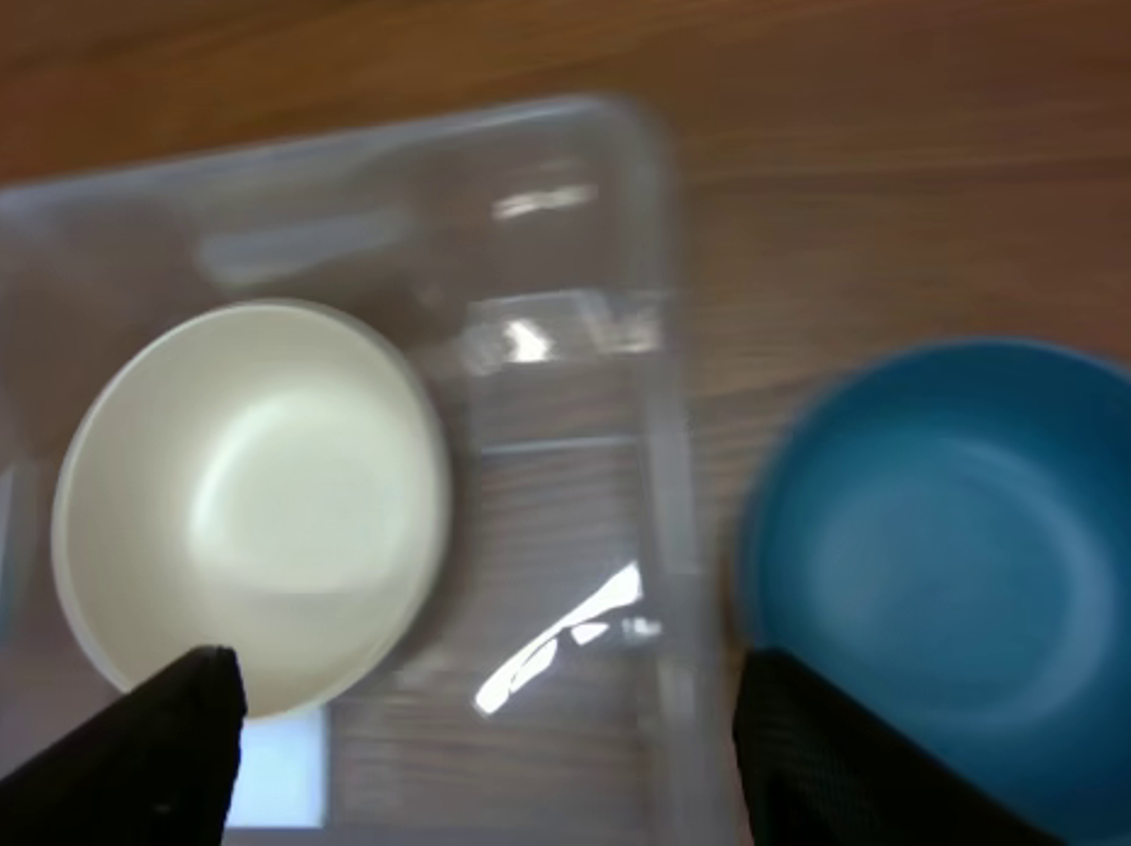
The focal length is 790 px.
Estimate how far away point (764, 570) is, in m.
0.33
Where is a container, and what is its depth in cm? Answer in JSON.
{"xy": [548, 713], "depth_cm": 33.5}
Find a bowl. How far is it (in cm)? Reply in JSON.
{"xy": [251, 494], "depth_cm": 35.9}
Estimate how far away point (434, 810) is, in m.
0.34
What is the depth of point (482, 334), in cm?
38.6
